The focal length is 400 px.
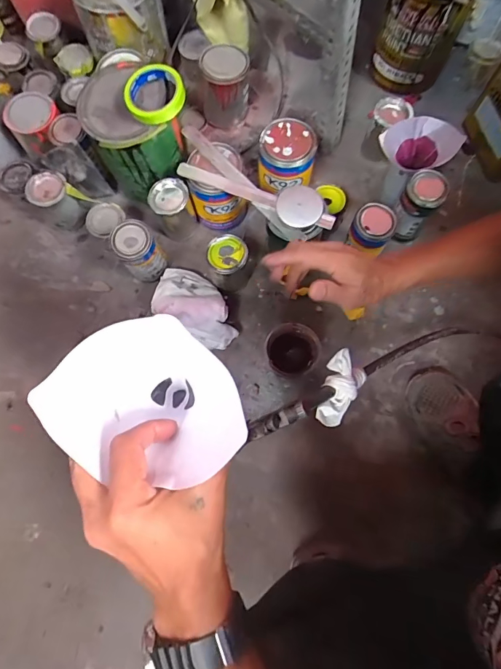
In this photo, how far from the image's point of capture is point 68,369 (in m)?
0.265

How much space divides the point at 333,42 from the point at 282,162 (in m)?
0.188

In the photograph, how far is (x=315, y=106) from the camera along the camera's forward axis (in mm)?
827

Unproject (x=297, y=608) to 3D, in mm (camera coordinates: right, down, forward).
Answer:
(42, 246, 362)

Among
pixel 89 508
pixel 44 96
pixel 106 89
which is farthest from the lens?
pixel 44 96

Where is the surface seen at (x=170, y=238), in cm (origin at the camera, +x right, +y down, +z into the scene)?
(-15.9, -19.1, 80.6)

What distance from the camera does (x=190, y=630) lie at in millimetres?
251

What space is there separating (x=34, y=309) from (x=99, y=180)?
28.3 cm

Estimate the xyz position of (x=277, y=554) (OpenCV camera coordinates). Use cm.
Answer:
(4.4, 35.6, 65.2)

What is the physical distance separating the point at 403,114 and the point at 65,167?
63.2 cm

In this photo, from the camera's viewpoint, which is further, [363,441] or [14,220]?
[14,220]

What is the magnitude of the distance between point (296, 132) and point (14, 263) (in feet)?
1.967

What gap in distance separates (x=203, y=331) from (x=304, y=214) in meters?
0.263

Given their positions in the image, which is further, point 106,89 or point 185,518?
point 106,89

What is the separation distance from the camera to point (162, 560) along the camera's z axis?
0.807ft

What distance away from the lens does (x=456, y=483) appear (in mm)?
673

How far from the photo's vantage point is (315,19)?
61.0 centimetres

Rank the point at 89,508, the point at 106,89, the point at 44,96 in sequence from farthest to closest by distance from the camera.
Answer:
the point at 44,96
the point at 106,89
the point at 89,508

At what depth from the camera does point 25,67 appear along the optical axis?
2.726ft

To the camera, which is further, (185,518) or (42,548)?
(42,548)

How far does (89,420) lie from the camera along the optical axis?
0.274 meters

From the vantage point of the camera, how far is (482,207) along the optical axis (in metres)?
0.804

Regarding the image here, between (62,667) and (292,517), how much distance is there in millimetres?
416
